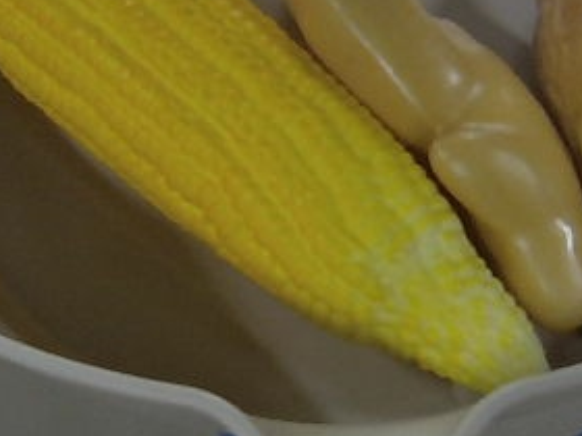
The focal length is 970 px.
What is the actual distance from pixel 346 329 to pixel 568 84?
6.4cm

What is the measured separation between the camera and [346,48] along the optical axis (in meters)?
0.185

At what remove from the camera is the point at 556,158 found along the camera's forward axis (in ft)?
0.584

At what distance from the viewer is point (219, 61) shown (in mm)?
182

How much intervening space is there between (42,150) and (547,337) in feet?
0.364

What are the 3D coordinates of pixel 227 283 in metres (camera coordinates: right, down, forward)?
(-0.013, 0.013, 0.197)

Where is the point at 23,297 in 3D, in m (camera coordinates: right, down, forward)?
(-0.055, 0.016, 0.198)

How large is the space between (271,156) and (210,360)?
0.149ft

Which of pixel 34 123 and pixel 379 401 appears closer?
pixel 379 401

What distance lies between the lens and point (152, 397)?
139mm

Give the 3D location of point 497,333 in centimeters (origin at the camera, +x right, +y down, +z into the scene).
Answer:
(3.6, 2.0, 16.7)

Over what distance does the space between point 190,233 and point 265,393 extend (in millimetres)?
37

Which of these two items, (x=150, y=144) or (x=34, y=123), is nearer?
(x=150, y=144)

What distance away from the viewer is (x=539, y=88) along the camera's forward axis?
0.200 metres

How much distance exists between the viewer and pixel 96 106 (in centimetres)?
18.8

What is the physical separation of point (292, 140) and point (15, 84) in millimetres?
62

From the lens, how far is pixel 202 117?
0.593 ft

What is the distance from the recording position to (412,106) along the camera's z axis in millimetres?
181

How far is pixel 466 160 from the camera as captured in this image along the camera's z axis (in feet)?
0.580
